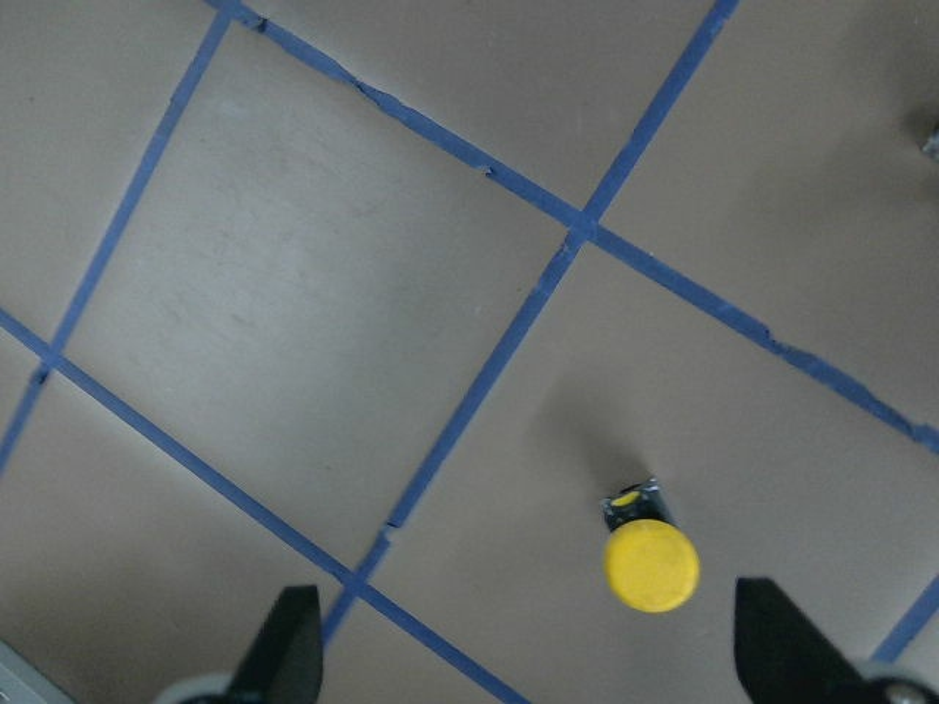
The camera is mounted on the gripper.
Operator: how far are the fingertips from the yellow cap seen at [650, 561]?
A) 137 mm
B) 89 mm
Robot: A
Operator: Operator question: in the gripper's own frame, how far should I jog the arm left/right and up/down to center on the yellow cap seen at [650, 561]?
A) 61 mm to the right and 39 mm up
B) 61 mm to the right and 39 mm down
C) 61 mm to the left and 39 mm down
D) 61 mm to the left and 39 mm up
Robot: B
